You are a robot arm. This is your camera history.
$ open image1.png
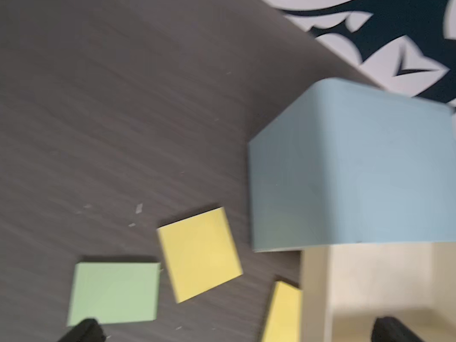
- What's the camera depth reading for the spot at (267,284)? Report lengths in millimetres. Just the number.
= 351
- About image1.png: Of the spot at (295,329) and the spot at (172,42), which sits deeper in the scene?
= spot at (172,42)
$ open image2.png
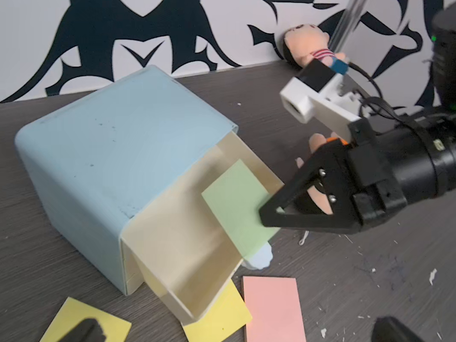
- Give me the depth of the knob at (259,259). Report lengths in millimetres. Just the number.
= 266
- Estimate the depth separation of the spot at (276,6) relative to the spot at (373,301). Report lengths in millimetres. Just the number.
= 259
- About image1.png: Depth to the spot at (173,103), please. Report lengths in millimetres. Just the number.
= 369
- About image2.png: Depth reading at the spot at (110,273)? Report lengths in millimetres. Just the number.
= 316
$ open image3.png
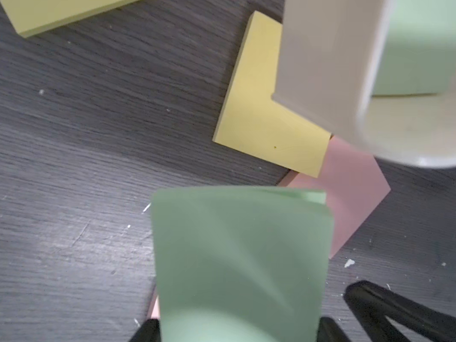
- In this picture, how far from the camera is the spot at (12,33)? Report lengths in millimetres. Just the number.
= 139
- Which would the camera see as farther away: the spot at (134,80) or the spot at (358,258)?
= spot at (358,258)
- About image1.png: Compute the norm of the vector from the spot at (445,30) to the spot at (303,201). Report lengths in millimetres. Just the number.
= 403
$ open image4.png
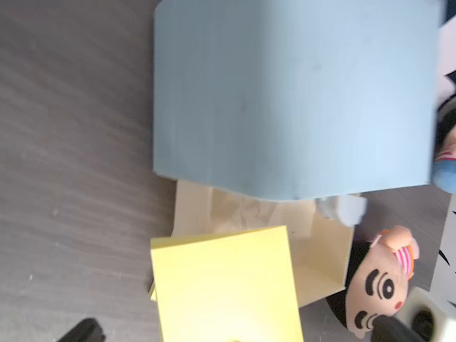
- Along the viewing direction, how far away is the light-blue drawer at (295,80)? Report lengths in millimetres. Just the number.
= 128
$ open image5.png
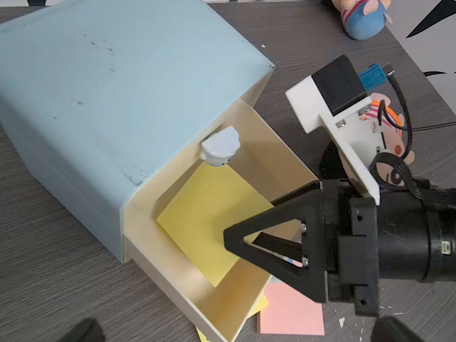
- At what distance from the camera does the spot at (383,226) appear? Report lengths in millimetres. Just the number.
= 181
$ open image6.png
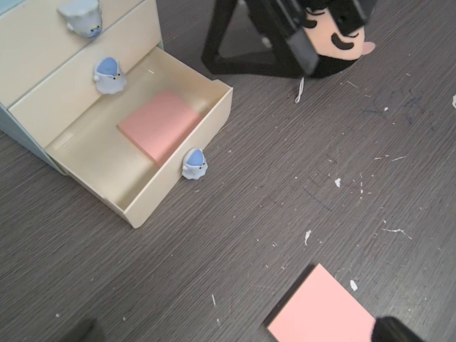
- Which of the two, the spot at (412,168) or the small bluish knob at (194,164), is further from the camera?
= spot at (412,168)
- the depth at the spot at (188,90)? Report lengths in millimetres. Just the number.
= 349
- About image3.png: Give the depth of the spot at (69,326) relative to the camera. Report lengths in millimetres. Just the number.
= 177
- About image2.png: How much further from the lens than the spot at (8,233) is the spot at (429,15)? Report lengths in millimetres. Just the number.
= 316
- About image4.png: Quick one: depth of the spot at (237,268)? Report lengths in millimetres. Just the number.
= 149
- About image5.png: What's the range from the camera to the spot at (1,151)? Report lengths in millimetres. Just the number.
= 304
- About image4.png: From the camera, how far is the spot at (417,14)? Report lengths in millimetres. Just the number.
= 186
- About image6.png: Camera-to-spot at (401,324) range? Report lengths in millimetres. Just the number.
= 87
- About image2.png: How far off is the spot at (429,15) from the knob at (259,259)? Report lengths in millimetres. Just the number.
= 736
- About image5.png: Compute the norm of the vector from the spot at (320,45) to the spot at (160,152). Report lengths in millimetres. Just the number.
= 516
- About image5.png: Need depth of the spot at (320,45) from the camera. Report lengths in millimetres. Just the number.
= 579
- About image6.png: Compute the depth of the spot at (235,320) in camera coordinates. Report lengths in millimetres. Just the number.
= 260
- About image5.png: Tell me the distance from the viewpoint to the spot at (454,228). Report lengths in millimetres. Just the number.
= 174
